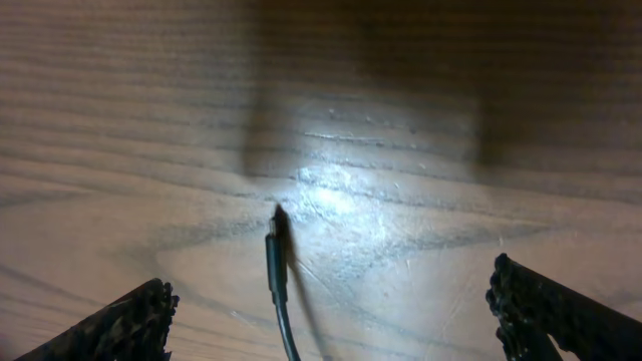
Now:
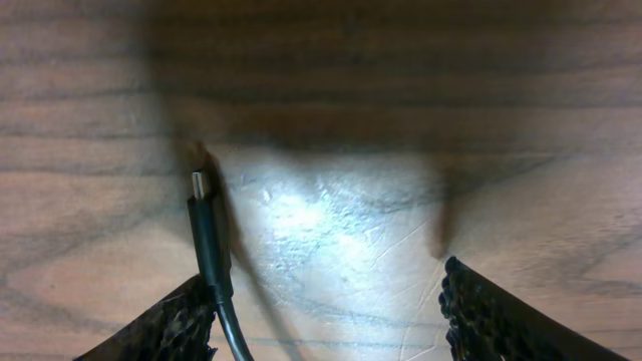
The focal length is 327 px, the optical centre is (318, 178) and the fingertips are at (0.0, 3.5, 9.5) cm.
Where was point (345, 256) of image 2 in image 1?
[389, 276]
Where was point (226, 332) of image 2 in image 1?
[280, 326]
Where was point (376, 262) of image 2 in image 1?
[412, 284]
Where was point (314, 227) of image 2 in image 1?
[370, 251]
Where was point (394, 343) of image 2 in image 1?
[418, 356]
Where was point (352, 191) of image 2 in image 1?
[401, 230]
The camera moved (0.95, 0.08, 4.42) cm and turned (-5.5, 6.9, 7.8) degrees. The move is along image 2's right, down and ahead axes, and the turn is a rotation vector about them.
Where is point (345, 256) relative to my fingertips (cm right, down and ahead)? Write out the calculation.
Match in image 1: (389, 276)
Lens distortion: small
Without the rotation = (389, 276) rotated by (5.5, -6.9, -7.8) degrees = (358, 234)
Parallax in y = 234 - 256 = -22 px
Pixels from centre = 234 - 178 = 56 px
Depth = (focal length · move down - pixels from centre · move ahead) / parallax = (327 · 0.08 - 56 · 4.42) / (-22) = (26.16 - 247.52) / (-22) = -221.36 / (-22) = 10.1 cm
Right of the camera = (x - centre x) · depth / focal length = (345 - 318) · 10.1 / 327 = 0.8 cm
Down from the camera = (y - centre y) · depth / focal length = (256 - 178) · 10.1 / 327 = 2.4 cm
Offset = (right, down, depth) - fingertips = (0.8, 2.4, 10.1) - (0.0, 3.5, 9.5) = (0.8, -1.1, 0.6) cm
Between the fingers? maybe
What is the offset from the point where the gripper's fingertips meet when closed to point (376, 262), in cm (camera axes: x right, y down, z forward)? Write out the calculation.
Match in image 1: (412, 284)
Lens distortion: small
Without the rotation = (412, 284) rotated by (5.5, -6.9, -7.8) degrees = (380, 238)
Parallax in y = 238 - 262 = -24 px
Pixels from centre = 238 - 178 = 60 px
Depth = (focal length · move down - pixels from centre · move ahead) / parallax = (327 · 0.08 - 60 · 4.42) / (-24) = (26.16 - 265.2) / (-24) = -239.04 / (-24) = 10.0 cm
Right of the camera = (x - centre x) · depth / focal length = (376 - 318) · 10.0 / 327 = 1.8 cm
Down from the camera = (y - centre y) · depth / focal length = (262 - 178) · 10.0 / 327 = 2.6 cm
Offset = (right, down, depth) - fingertips = (1.8, 2.6, 10.0) - (0.0, 3.5, 9.5) = (1.8, -0.9, 0.5) cm
Between the fingers? maybe
